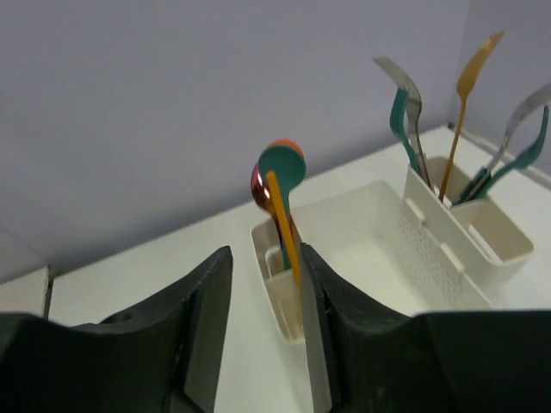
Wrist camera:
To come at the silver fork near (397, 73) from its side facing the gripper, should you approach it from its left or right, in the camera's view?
Left
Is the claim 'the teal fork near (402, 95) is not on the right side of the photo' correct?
No
